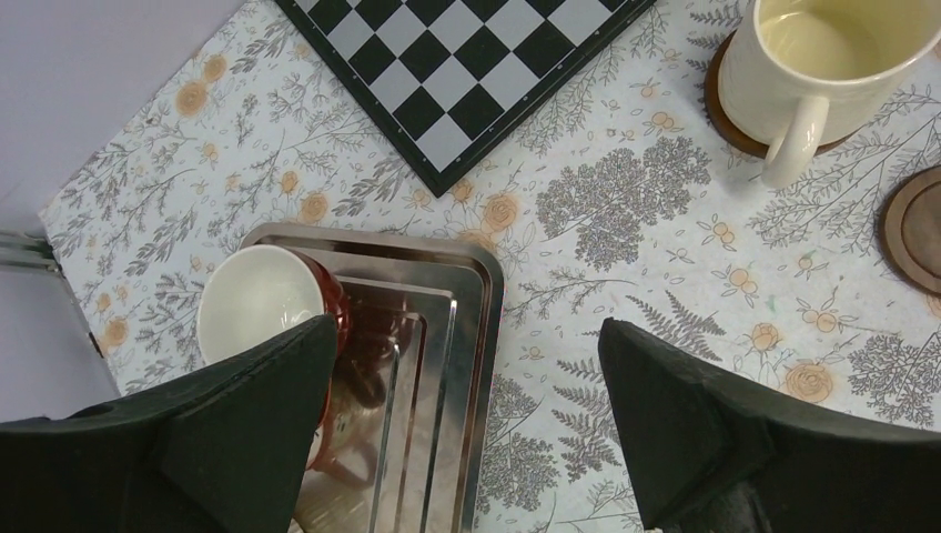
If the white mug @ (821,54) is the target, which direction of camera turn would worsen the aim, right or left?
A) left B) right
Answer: A
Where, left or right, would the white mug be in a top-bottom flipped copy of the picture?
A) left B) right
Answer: B
